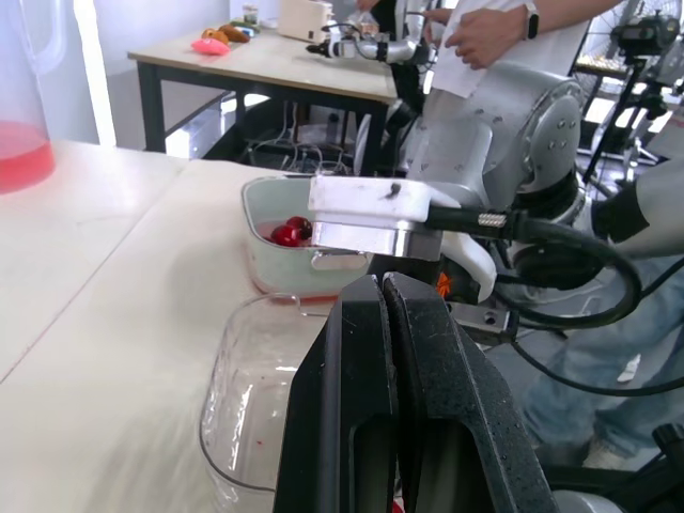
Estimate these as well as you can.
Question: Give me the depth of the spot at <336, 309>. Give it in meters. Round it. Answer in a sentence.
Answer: Measured from the camera, the spot at <336, 309> is 0.08 meters away.

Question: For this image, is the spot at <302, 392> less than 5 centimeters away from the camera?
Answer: No.

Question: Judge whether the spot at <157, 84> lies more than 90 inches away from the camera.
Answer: No.

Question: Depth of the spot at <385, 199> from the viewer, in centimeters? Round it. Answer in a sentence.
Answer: Along the camera's viewing axis, the spot at <385, 199> is 13 centimeters out.

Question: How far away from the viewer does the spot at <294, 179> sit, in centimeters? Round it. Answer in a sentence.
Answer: Seen from the camera, the spot at <294, 179> lies at a depth of 50 centimeters.

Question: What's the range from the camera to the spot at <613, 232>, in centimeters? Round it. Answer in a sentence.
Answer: The estimated depth of the spot at <613, 232> from the camera is 31 centimeters.

